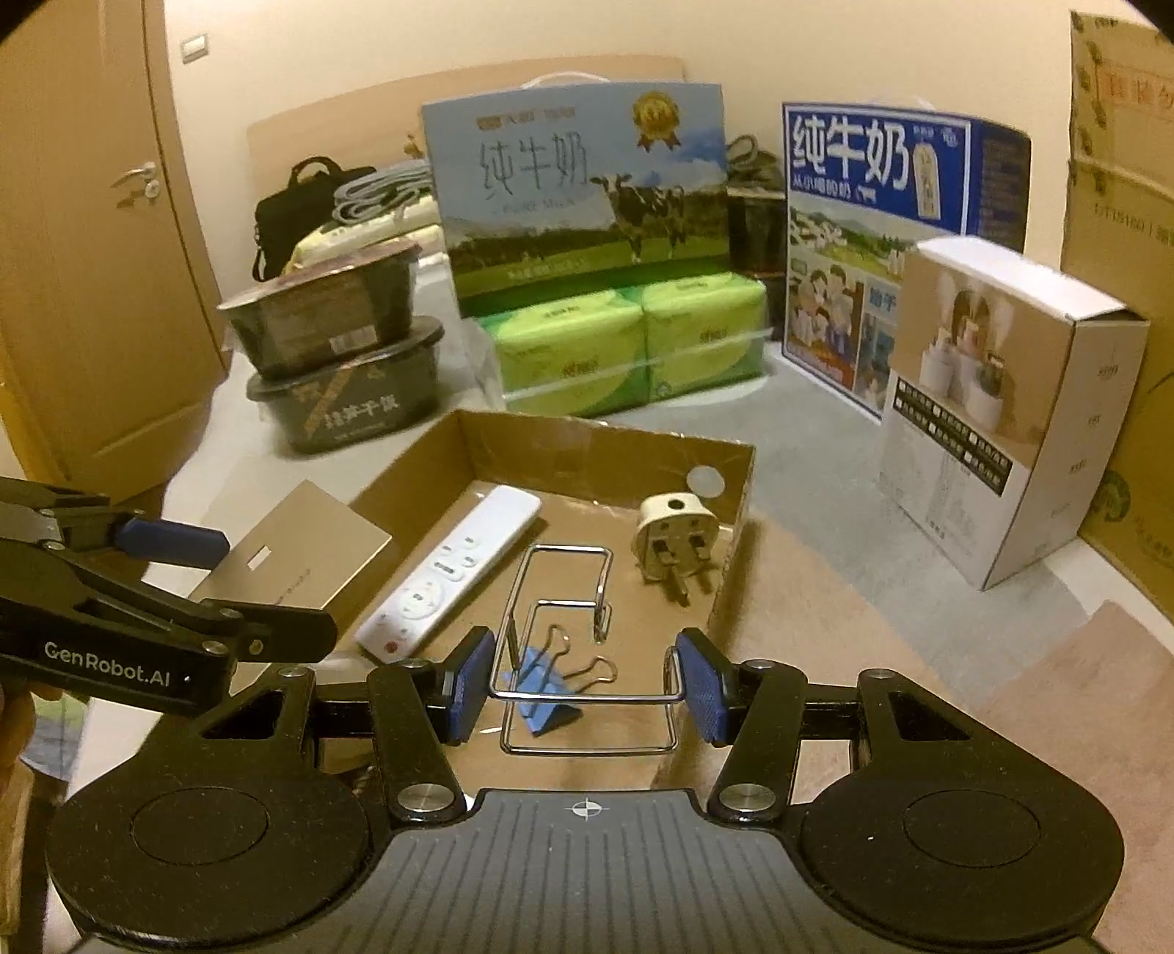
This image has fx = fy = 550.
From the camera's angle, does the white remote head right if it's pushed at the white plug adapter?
Yes.
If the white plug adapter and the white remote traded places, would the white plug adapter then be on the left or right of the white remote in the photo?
Left.
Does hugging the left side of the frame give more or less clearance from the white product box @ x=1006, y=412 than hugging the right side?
More.
